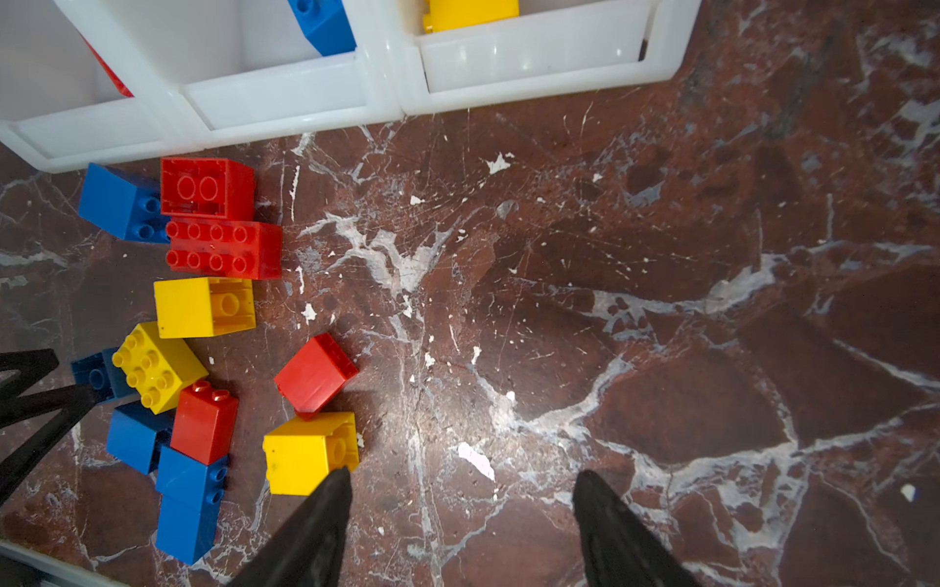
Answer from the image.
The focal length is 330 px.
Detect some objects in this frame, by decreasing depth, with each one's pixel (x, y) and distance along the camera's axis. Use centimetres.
- blue toy block: [137, 437]; 22.6 cm
- blue toy block: [185, 533]; 22.2 cm
- blue toy block: [190, 483]; 21.9 cm
- red toy block: [203, 425]; 21.4 cm
- yellow toy block: [158, 369]; 21.4 cm
- blue toy block: [125, 206]; 19.5 cm
- red toy block: [252, 250]; 19.5 cm
- red toy block: [314, 376]; 19.5 cm
- red toy block: [219, 189]; 19.4 cm
- white plastic tray: [224, 72]; 19.1 cm
- yellow toy block: [201, 306]; 18.9 cm
- yellow toy block: [300, 453]; 18.2 cm
- white plastic tray: [554, 47]; 13.5 cm

